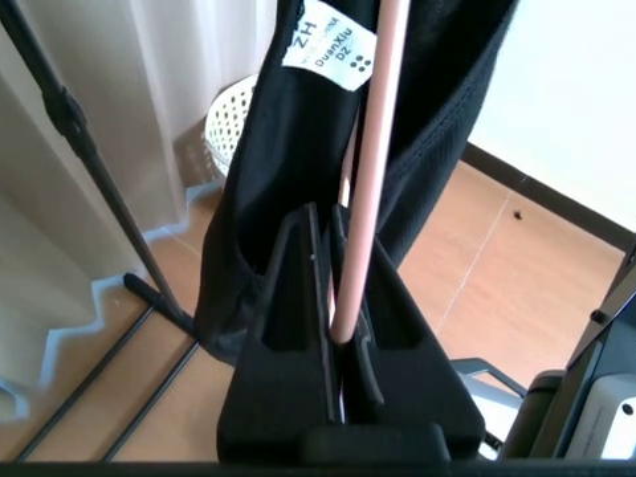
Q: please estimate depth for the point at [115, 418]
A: 1044 mm.
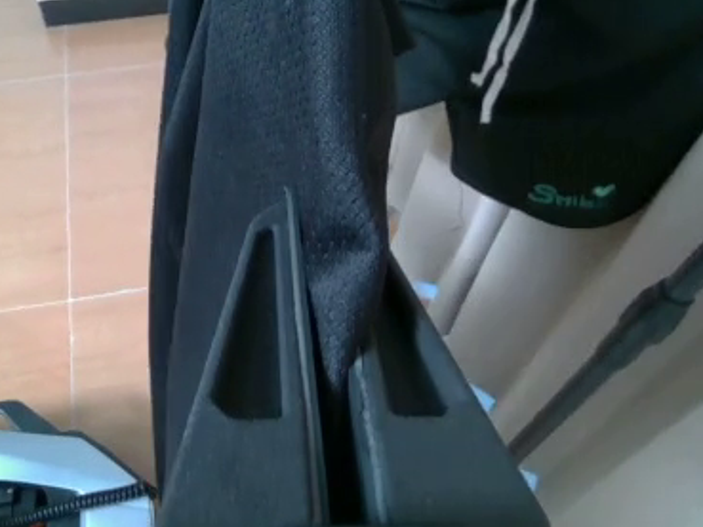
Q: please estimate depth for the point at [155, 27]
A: 1851 mm.
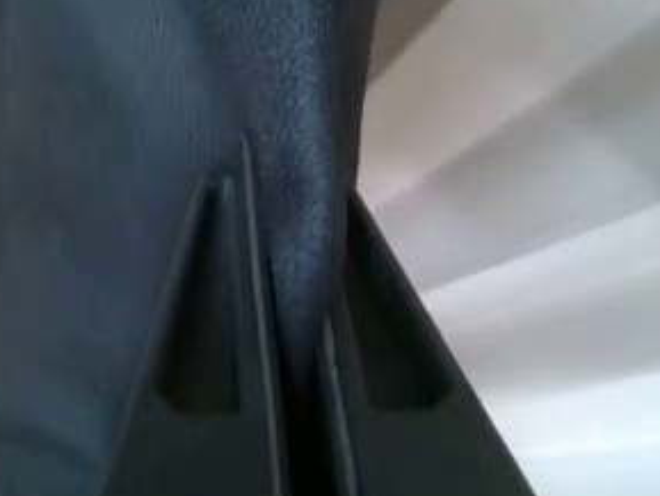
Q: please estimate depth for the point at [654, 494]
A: 896 mm.
